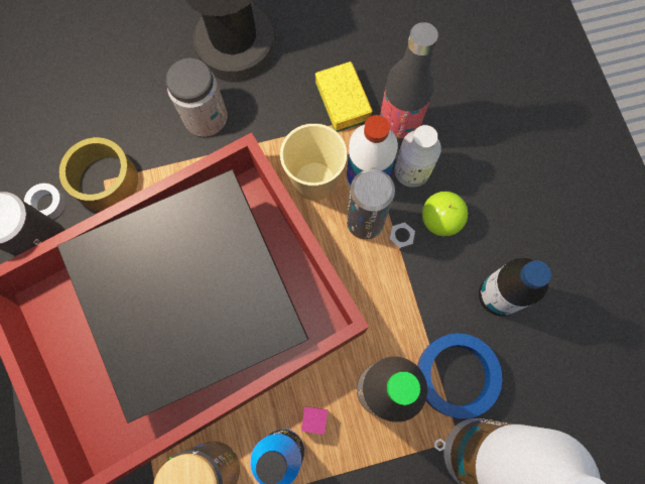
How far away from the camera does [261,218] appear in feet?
2.578

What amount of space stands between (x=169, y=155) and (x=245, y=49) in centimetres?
19.3

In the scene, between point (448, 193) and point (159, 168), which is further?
point (159, 168)

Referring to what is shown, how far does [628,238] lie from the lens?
78.0cm

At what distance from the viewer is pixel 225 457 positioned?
2.090 ft

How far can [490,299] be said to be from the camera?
71.6cm

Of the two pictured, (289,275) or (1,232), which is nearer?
(1,232)

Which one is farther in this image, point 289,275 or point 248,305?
point 289,275

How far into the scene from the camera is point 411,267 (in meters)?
0.770

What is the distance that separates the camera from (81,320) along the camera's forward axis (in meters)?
0.749

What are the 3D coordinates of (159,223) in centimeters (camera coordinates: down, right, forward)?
(-2.2, -19.5, 66.5)

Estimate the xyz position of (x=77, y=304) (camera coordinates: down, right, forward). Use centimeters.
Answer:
(8.4, -33.4, 75.4)

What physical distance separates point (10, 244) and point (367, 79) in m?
0.543

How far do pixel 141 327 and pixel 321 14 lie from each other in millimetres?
558

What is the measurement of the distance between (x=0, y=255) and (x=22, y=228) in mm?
148

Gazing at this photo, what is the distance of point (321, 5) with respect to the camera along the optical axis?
2.903 ft

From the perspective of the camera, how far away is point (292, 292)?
757 mm
